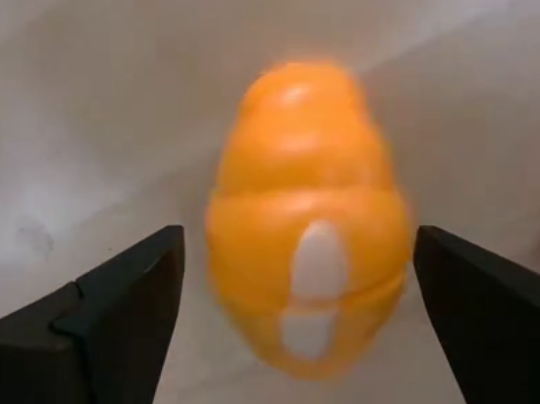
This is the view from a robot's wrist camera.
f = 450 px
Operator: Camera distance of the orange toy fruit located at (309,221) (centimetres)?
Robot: 8.1 centimetres
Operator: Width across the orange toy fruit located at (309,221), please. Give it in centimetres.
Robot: 4.1 centimetres
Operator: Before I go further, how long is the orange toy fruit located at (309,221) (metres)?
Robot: 0.064 metres
